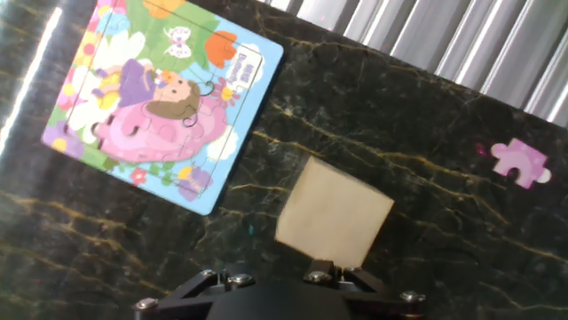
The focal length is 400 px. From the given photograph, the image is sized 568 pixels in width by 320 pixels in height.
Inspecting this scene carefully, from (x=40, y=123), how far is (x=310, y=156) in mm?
220

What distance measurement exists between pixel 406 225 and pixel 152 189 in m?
0.210

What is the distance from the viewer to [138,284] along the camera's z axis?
335mm

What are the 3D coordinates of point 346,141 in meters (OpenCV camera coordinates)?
(0.049, -0.012, 0.325)

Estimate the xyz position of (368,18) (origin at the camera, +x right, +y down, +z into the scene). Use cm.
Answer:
(6.6, -11.0, 32.2)

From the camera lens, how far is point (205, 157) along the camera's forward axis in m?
0.324

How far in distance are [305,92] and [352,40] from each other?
0.055 m

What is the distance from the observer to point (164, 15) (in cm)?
31.6

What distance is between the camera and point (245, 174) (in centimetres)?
32.8

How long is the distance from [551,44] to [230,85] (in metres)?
0.259

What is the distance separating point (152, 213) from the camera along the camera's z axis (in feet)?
1.085

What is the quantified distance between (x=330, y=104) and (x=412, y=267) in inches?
5.89

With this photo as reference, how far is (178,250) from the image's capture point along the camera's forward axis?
0.333m

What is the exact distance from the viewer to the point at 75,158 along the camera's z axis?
32.8 cm

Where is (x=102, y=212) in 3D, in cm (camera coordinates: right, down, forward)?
(-15.2, 4.6, 33.1)

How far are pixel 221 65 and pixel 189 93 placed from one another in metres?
0.034

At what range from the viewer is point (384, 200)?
26.6 cm

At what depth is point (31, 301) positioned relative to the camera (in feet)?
1.104
